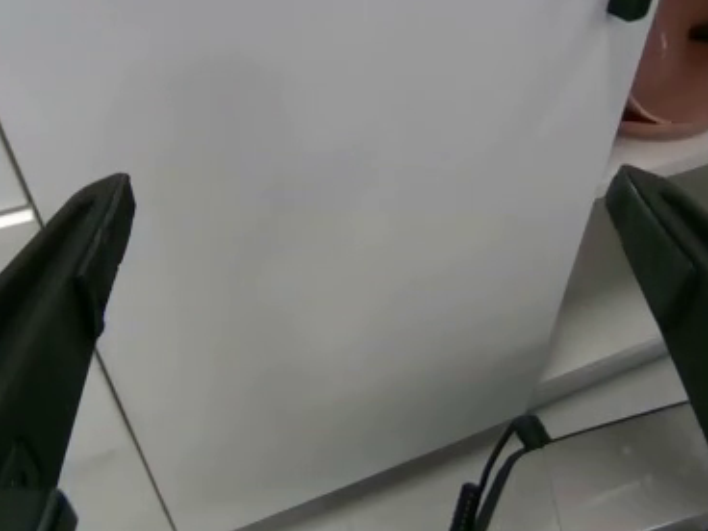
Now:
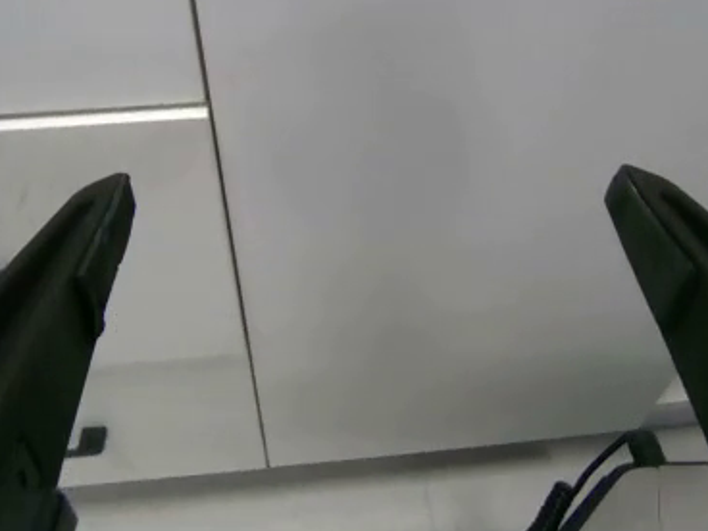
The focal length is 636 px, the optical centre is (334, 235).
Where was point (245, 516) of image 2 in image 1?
out of view
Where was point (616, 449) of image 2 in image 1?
[507, 439]
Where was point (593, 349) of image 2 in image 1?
[465, 351]
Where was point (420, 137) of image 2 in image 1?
[255, 195]
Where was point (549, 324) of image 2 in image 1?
[420, 339]
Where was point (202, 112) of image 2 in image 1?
[27, 215]
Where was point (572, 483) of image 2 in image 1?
[477, 483]
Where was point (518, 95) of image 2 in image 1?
[337, 140]
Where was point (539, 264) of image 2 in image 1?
[396, 287]
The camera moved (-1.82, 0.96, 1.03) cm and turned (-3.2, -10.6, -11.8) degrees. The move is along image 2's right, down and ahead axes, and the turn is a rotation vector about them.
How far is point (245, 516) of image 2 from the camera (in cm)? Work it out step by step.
In image 1: out of view, so can't triangulate
Estimated depth: about 68.5 cm
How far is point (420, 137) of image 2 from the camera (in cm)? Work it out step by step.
In image 1: (255, 195)
Lens distortion: small
Without the rotation = (255, 195) rotated by (3.2, 10.6, 11.8) degrees = (386, 156)
Disparity in x = 386 - 420 = -34 px
Pixels from centre = 386 - 334 = 52 px
Depth = (focal length * move right - pixels from centre * move ahead) / disparity = (636 * (-1.82) - 52 * 1.03) / (-34) = (-1157.52 - 53.56) / (-34) = -1211.08 / (-34) = 35.6 cm
